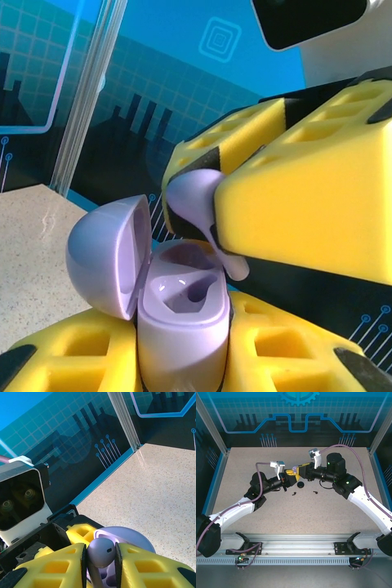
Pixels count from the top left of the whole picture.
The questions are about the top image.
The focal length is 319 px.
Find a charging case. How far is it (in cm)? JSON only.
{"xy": [183, 327], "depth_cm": 6.1}
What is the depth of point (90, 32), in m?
0.72
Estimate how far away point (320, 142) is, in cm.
6.5
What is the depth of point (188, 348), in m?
0.06
